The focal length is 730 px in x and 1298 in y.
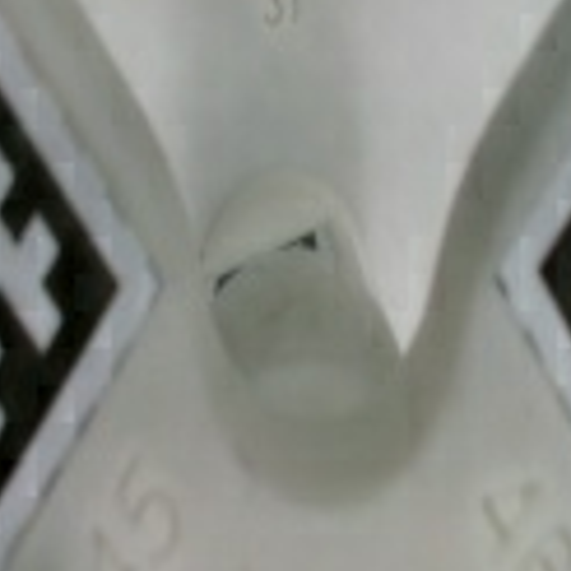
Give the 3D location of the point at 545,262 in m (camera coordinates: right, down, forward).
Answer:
(0.022, -0.001, 0.064)

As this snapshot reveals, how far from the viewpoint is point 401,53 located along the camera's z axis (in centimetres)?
17.1

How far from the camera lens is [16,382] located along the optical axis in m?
0.062

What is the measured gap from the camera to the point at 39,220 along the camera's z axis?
0.060m

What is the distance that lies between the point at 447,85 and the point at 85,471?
0.417 ft

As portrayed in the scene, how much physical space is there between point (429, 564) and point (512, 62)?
0.393ft

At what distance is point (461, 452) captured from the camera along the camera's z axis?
0.218ft

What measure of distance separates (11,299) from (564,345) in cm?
4.8

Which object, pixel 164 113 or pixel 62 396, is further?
pixel 164 113

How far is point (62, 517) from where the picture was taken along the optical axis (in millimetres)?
65

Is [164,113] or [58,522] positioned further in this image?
[164,113]

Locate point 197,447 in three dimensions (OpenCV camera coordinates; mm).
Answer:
(-8, 8, 64)

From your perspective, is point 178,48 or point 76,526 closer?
point 76,526

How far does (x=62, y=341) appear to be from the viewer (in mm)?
62

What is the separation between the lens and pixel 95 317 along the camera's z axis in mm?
62

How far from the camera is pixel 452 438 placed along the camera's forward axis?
2.60 inches

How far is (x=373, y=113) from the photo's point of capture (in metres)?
0.173

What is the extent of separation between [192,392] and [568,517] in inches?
1.38

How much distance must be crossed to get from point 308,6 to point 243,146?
0.077ft

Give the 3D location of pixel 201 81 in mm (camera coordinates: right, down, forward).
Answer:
(-20, -27, 171)

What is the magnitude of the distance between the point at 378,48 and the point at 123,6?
0.194ft
